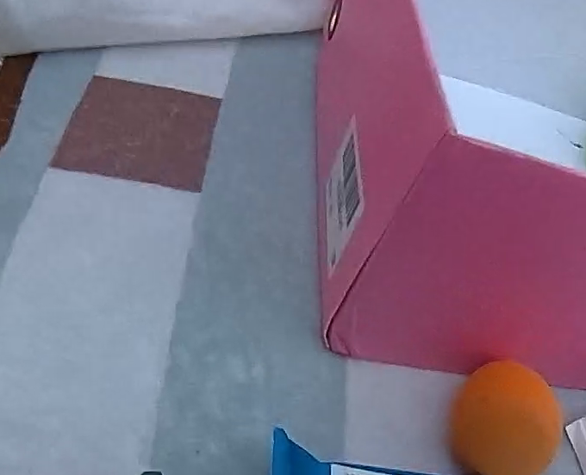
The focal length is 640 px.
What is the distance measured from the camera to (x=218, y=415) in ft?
0.669

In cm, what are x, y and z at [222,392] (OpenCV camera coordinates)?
(-2.4, 5.1, 21.0)

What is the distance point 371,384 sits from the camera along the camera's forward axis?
0.745 feet

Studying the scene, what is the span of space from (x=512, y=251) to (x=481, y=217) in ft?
0.063

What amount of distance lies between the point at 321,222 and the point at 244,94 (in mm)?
94

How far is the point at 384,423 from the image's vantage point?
21.8 centimetres

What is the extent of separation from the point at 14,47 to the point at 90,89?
4.9 centimetres

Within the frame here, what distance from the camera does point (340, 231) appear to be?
22.9 centimetres

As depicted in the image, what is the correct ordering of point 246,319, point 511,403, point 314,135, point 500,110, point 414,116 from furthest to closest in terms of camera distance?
point 500,110
point 314,135
point 246,319
point 511,403
point 414,116

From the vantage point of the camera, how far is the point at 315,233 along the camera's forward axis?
26.9 cm

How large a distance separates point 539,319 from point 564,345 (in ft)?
0.077

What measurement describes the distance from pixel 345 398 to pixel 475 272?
0.066m

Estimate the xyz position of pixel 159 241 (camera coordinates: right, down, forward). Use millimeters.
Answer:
(-51, 1, 245)

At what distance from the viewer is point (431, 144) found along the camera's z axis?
157 mm

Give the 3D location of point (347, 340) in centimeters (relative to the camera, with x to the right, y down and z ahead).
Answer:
(1.9, 3.6, 22.3)

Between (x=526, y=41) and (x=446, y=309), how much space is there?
21.4cm

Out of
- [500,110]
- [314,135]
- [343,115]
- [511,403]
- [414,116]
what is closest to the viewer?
[414,116]

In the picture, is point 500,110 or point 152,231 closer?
point 152,231

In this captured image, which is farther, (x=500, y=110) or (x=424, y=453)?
(x=500, y=110)

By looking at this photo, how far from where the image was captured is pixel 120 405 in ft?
0.647

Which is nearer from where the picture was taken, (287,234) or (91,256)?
(91,256)

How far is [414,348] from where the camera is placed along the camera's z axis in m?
0.225

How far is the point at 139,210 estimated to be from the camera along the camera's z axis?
0.832 feet
